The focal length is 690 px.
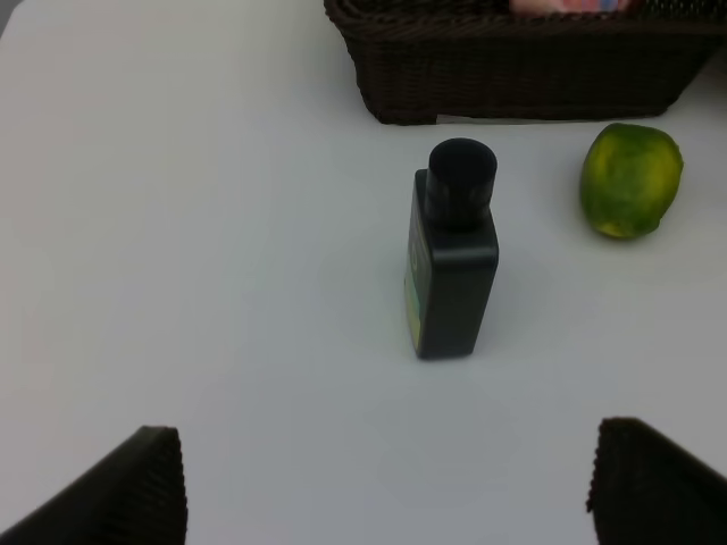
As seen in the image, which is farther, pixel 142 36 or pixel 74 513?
pixel 142 36

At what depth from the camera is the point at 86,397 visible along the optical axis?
0.394 m

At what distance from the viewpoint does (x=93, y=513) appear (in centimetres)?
9.0

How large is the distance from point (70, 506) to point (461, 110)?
1.534 ft

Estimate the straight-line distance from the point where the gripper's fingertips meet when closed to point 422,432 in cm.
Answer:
26.9

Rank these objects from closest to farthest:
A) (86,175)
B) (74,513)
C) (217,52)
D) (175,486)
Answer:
(74,513) < (175,486) < (86,175) < (217,52)

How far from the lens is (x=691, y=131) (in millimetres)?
534

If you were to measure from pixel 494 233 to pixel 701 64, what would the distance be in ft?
0.834

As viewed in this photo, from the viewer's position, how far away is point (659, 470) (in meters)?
0.099

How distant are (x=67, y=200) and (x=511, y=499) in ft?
1.152

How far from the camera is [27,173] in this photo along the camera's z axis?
0.497m

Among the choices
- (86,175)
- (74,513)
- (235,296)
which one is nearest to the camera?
(74,513)

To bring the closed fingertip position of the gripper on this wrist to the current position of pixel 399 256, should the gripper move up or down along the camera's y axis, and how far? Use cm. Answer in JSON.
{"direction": "up", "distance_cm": 4.4}

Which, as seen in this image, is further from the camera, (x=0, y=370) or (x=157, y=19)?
(x=157, y=19)

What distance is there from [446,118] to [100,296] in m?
0.281

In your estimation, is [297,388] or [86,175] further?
[86,175]

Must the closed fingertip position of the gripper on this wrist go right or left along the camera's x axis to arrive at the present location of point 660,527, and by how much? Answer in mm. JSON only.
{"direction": "right", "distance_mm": 38}

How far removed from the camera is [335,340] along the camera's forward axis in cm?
42.0

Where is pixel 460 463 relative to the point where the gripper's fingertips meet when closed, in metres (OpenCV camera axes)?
(0.046, 0.072, 0.251)

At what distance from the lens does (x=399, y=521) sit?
1.168 ft

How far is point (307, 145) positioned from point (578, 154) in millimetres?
203

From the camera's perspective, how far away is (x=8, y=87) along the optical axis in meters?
0.551

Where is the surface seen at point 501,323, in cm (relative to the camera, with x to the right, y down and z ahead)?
(8.2, 2.9, 42.9)

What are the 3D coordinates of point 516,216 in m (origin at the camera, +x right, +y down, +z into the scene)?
(0.102, -0.042, 0.481)

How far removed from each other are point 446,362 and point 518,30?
0.216m

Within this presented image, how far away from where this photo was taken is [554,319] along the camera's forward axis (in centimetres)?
43.1

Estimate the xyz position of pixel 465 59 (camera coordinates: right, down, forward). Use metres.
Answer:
(0.065, -0.147, 0.469)
